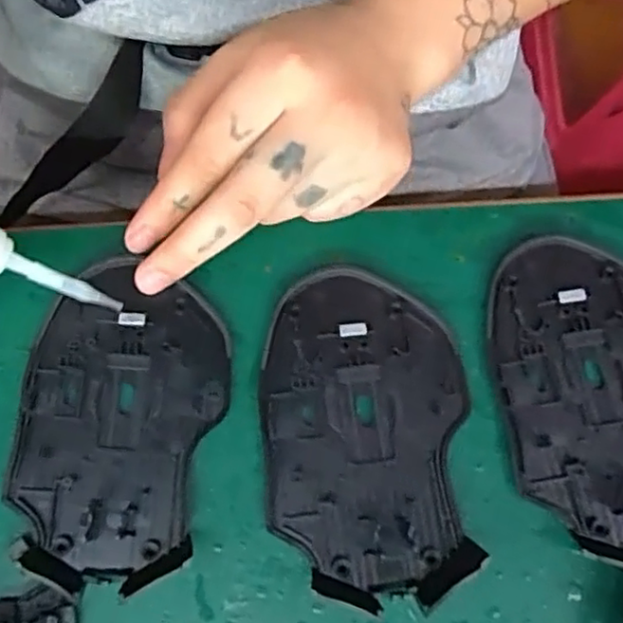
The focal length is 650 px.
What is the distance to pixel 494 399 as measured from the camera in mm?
254

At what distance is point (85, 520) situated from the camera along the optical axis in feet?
0.741

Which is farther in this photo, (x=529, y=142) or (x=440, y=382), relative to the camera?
(x=529, y=142)

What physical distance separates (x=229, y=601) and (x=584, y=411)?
14.5 centimetres

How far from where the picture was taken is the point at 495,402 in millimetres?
254

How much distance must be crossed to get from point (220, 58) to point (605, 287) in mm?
174

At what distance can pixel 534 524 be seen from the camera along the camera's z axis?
24.7 cm

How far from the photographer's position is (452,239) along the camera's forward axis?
0.892ft

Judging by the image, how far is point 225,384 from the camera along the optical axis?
24.2 cm

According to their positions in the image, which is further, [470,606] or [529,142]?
[529,142]

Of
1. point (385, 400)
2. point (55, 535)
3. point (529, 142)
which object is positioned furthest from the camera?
point (529, 142)

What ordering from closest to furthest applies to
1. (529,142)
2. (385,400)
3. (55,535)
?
(55,535), (385,400), (529,142)

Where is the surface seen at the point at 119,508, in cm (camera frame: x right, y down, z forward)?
(-6.9, 6.9, 22.9)

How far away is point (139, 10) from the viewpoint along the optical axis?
0.906 feet

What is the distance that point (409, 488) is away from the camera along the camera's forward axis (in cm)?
24.3

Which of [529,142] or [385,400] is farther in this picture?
[529,142]

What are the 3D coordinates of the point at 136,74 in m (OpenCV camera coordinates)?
(-0.088, -0.118, 0.312)

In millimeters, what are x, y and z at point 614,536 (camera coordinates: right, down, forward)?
(102, 76, 245)

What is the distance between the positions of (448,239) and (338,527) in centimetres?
11.9

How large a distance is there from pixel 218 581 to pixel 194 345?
0.082m

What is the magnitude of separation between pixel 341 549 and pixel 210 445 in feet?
0.188

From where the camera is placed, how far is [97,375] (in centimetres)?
23.8

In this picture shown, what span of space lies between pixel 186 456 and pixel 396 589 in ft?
0.274
